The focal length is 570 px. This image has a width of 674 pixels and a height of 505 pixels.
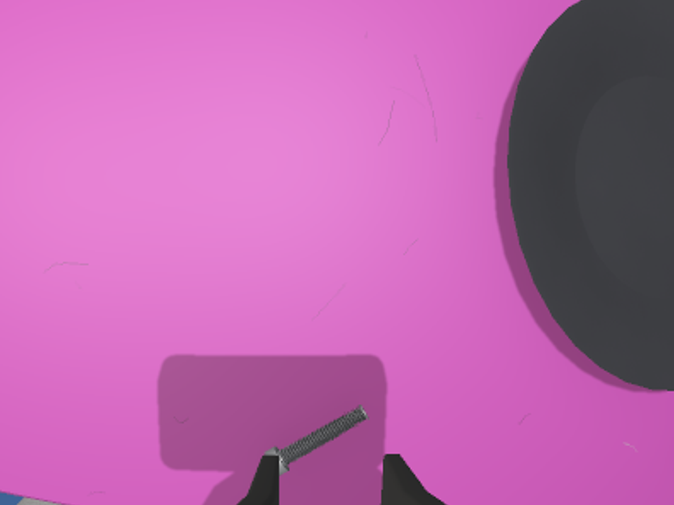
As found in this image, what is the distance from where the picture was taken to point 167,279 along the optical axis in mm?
236

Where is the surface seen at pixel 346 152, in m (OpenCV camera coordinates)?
(0.004, -0.043, 0.242)

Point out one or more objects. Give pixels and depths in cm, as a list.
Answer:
- bolt (317, 439): 23.2 cm
- plate (657, 187): 25.2 cm

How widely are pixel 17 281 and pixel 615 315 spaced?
0.28 m

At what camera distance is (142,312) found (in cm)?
23.5

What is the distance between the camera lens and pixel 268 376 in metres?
0.24

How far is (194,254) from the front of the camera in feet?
0.78

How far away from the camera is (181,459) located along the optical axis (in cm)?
23.6

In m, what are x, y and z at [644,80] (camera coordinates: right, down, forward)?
(0.156, -0.086, 0.251)

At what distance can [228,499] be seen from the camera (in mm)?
238

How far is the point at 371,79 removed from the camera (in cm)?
24.3

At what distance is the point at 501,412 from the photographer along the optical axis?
249mm
